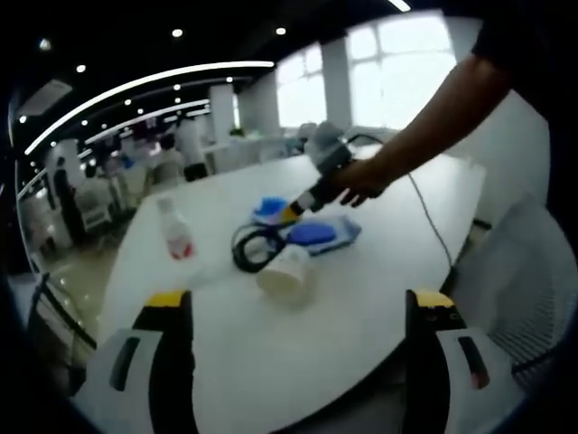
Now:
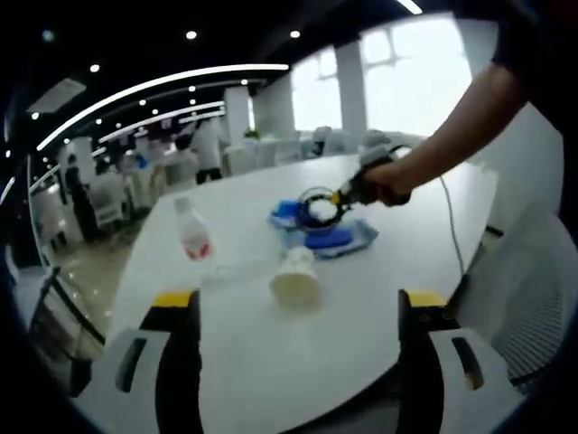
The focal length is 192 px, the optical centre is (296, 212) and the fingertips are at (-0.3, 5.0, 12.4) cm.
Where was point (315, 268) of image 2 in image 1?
[306, 265]
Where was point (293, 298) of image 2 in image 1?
[285, 295]
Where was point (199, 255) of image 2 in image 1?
[183, 255]
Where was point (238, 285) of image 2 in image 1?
[225, 283]
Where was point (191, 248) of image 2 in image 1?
[174, 248]
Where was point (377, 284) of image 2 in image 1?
[366, 279]
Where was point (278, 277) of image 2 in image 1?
[267, 274]
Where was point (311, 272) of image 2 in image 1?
[302, 270]
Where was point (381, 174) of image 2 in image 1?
[355, 169]
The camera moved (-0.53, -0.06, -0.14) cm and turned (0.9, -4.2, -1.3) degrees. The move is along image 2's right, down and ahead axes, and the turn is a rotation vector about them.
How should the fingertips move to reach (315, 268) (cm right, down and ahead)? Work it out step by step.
In image 1: (306, 265)
Lens distortion: small
Without the rotation = (306, 265) rotated by (-0.9, 4.2, 1.3) degrees = (319, 269)
Parallax in x = 319 - 315 = 4 px, too small to triangulate
Depth ~ 36.1 cm
Right of the camera ~ 3.7 cm
Down from the camera ~ 10.8 cm
Offset = (right, down, depth) - fingertips = (3.7, 10.8, 36.1) - (-0.3, 5.0, 12.4) = (4.0, 5.8, 23.7) cm
If I closed now, would that point be between the fingertips? no
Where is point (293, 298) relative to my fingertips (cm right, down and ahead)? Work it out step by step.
In image 1: (285, 295)
Lens distortion: small
Without the rotation = (285, 295) rotated by (-0.9, 4.2, 1.3) degrees = (297, 298)
Parallax in x = 297 - 293 = 4 px, too small to triangulate
Depth ~ 28.5 cm
Right of the camera ~ -0.5 cm
Down from the camera ~ 13.8 cm
Offset = (right, down, depth) - fingertips = (-0.5, 13.8, 28.5) - (-0.3, 5.0, 12.4) = (-0.2, 8.8, 16.1) cm
If I closed now, would that point be between the fingertips? no
